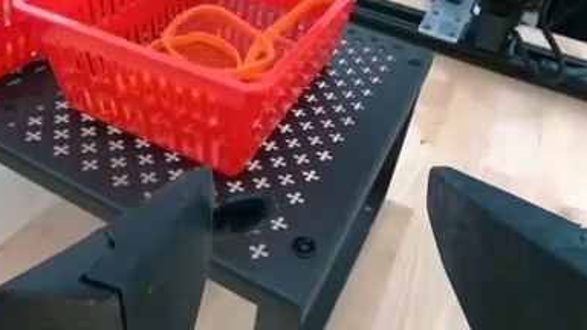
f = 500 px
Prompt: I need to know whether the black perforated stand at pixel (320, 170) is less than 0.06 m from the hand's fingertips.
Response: No

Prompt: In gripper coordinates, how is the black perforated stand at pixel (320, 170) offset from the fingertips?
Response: Right: 0.008 m, down: 0.050 m and forward: 0.098 m

